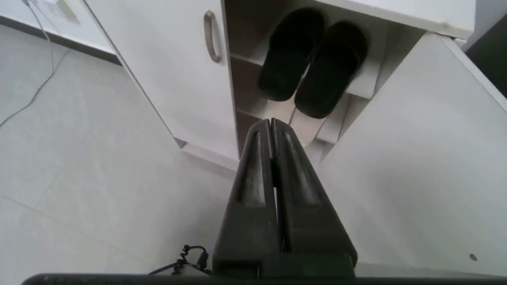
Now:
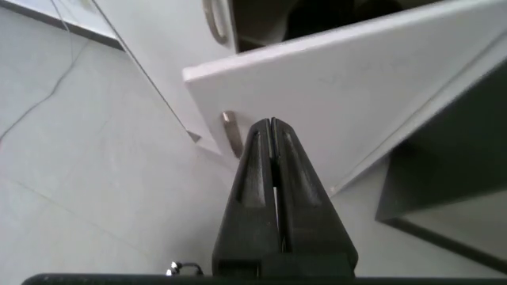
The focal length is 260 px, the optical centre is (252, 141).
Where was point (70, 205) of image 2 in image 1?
[53, 214]
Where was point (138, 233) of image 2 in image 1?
[126, 237]
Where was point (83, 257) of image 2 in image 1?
[69, 265]
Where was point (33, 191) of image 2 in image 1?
[13, 201]
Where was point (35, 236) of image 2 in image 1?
[15, 247]
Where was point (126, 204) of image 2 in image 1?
[113, 210]
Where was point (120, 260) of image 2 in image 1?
[108, 265]
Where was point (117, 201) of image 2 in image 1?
[104, 208]
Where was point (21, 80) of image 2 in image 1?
out of view
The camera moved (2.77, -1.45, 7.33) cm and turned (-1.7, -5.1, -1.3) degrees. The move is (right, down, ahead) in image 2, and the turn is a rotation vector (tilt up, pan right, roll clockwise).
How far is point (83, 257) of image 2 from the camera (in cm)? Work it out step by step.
Same point in image 1: (69, 265)
Lens distortion: small
With the camera's turn undone = (69, 265) rotated by (1.7, 5.1, 1.3) degrees = (101, 246)
Disparity in x = 101 - 83 = 18 px
Pixels from centre = 101 - 252 = -151 px
Depth = (focal length * move right - pixels from centre * move ahead) / disparity = (260 * 2.77 - (-151) * 7.33) / 18 = (720.2 - (-1106.83)) / 18 = 1827.03 / 18 = 101.5 cm
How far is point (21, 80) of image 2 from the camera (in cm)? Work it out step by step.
Same point in image 1: out of view, so can't triangulate
Estimated depth: about 134.2 cm
